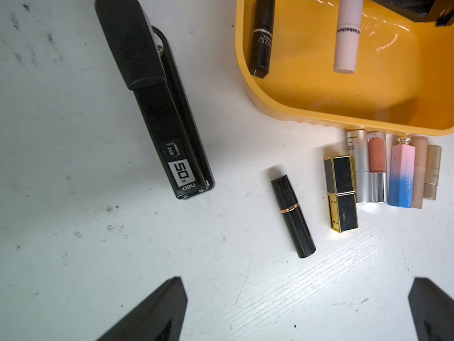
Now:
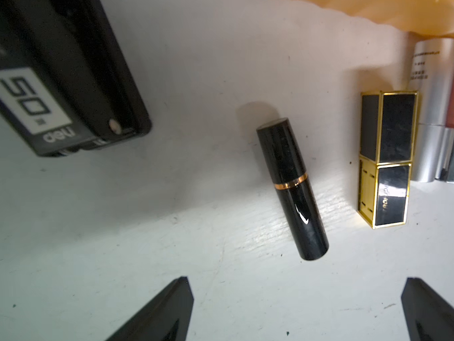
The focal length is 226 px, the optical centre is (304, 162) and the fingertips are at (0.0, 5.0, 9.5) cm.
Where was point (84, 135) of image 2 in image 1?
[197, 186]
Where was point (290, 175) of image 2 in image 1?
[289, 203]
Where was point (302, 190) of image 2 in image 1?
[297, 212]
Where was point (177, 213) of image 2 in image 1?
[224, 235]
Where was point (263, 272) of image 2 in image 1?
[275, 275]
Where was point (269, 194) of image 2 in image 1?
[277, 220]
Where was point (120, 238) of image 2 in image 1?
[191, 253]
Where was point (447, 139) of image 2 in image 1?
[373, 178]
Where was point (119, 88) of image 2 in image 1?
[204, 166]
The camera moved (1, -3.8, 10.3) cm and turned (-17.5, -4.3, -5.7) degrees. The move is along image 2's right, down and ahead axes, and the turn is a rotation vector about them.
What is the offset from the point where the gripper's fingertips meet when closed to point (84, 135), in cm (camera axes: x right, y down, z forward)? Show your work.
Same point in image 1: (197, 186)
Lens distortion: small
With the camera's turn undone = (197, 186) rotated by (17.5, 4.3, 5.7) degrees = (217, 107)
Disparity in x = 217 - 84 = 133 px
Pixels from centre = 217 - 304 = -87 px
Depth = (focal length · move right - pixels from centre · move ahead) / disparity = (226 · 1 - (-87) · 10.3) / 133 = (226 - (-896.1)) / 133 = 1122.1 / 133 = 8.4 cm
Right of the camera = (x - centre x) · depth / focal length = (84 - 304) · 8.4 / 226 = -8.2 cm
Down from the camera = (y - centre y) · depth / focal length = (135 - 162) · 8.4 / 226 = -1.0 cm
Offset = (right, down, depth) - fingertips = (-8.2, -1.0, 8.4) - (0.0, 5.0, 9.5) = (-8.2, -6.0, -1.1) cm
Between the fingers? no
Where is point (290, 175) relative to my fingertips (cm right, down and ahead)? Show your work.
Same point in image 1: (289, 203)
Lens distortion: small, but non-square pixels can throw off triangulation
Depth ≈ 11.9 cm
Right of the camera = (x - centre x) · depth / focal length = (290 - 304) · 11.9 / 226 = -0.7 cm
Down from the camera = (y - centre y) · depth / focal length = (175 - 162) · 11.9 / 226 = 0.7 cm
Offset = (right, down, depth) - fingertips = (-0.7, 0.7, 11.9) - (0.0, 5.0, 9.5) = (-0.7, -4.3, 2.4) cm
Between the fingers? no
